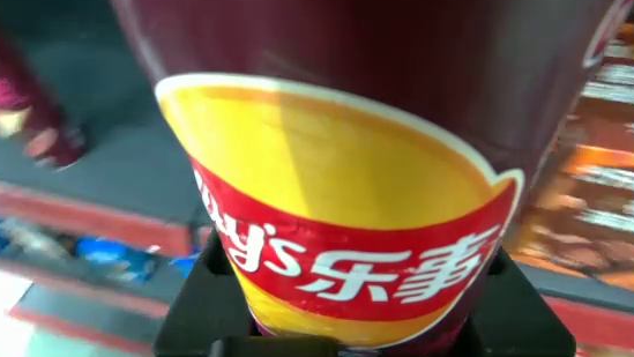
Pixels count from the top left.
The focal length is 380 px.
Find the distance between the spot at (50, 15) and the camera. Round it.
The camera is separated from the spot at (50, 15) by 61cm.
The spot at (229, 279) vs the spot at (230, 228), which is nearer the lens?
Between the spot at (229, 279) and the spot at (230, 228), the lens is nearest to the spot at (230, 228).
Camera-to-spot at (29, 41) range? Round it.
The camera depth at the spot at (29, 41) is 68cm.
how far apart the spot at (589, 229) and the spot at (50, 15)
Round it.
The distance from the spot at (589, 229) to the spot at (50, 15) is 79cm.
